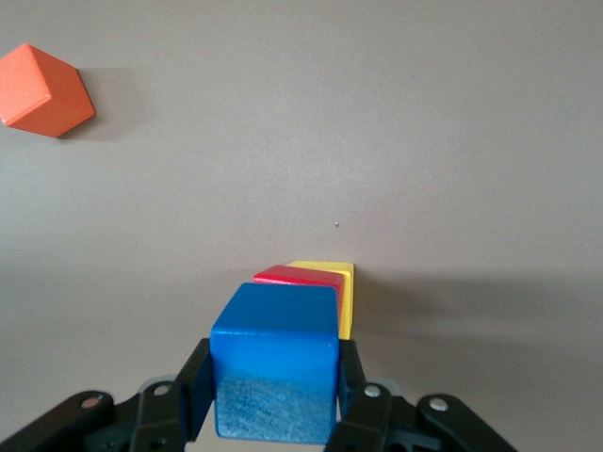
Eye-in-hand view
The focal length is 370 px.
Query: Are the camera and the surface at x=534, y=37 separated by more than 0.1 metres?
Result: Yes
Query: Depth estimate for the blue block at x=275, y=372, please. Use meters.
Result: Around 0.141 metres.
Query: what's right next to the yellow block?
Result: a red block
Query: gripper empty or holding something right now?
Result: holding something
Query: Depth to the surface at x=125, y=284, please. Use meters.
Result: The surface at x=125, y=284 sits about 0.328 metres away.
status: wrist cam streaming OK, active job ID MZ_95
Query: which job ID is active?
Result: The active job ID is MZ_95.
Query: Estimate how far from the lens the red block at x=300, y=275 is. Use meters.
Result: The depth is 0.213 metres.
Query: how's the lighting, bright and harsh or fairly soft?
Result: fairly soft, a bit dim
